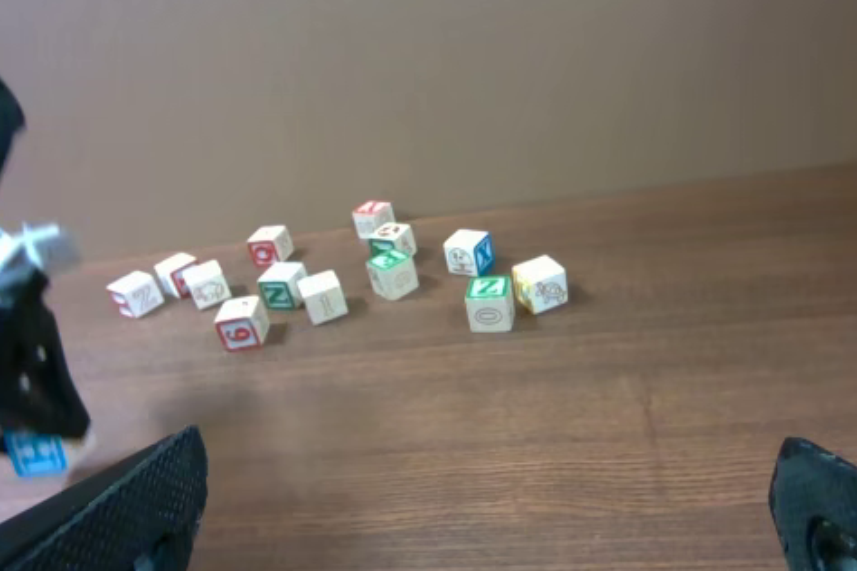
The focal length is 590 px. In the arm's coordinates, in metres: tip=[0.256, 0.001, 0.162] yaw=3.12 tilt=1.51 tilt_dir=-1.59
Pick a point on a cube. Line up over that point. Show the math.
Cube: pixel (33, 454)
Where the gripper would land: below the image
Gap right in the image ≈ -0.289 m
Gap up in the image ≈ 0.173 m
Image right, in the arm's axes = (cos(yaw), sin(yaw)) = (cos(3.12), sin(3.12)) = (-1.000, 0.022)
Image up, in the arm's axes = (-sin(yaw), cos(yaw)) = (-0.022, -1.000)
Move = gap right × image right + gap up × image up = -0.289 × (-1.000, 0.022) + 0.173 × (-0.022, -1.000) = (0.285, -0.179) m
New position = tip + move = (0.256, 0.001) + (0.285, -0.179) = (0.541, -0.178) m
Length of the move = √(0.285² + (-0.179)²) = 0.337 m
Already lined up (within 0.02 m)? 0.337 ≥ 0.02, so no
